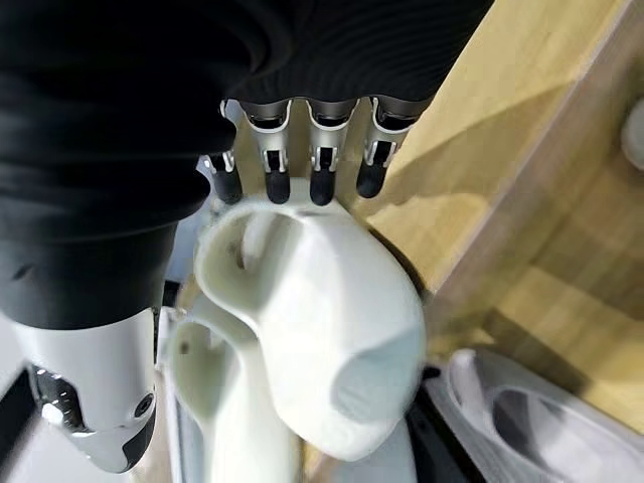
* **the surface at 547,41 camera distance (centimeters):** 12.1
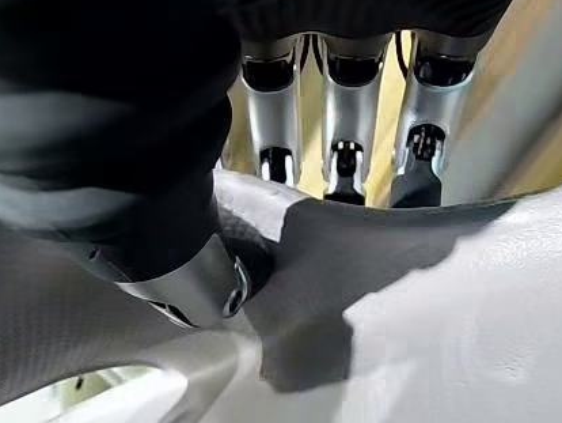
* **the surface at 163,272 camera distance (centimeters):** 8.1
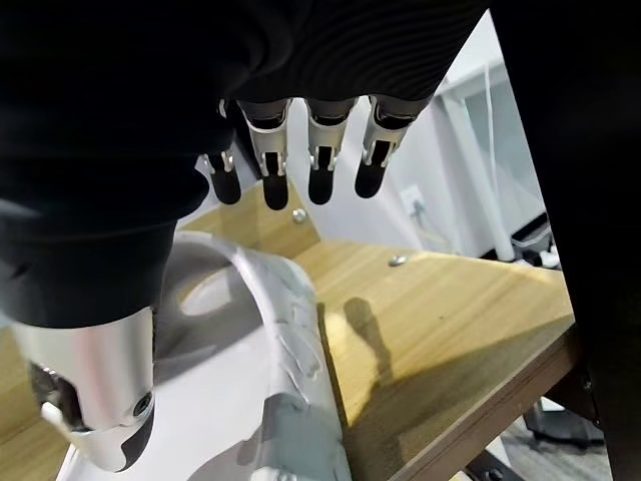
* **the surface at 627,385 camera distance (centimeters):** 9.3
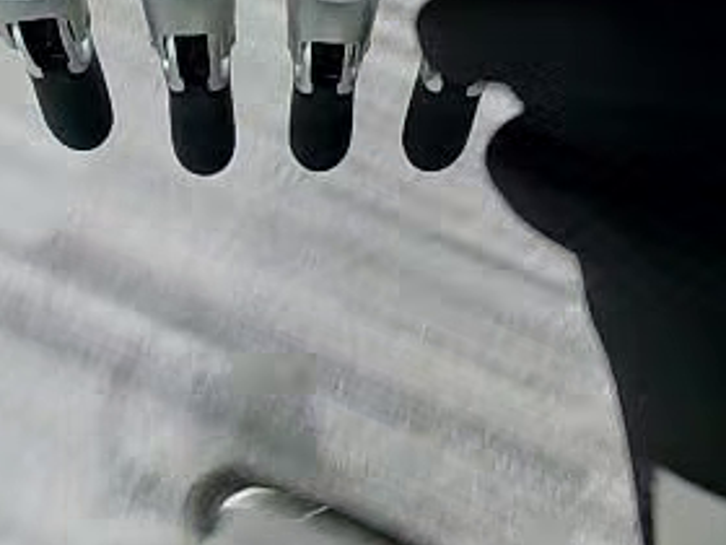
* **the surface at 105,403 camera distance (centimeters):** 53.1
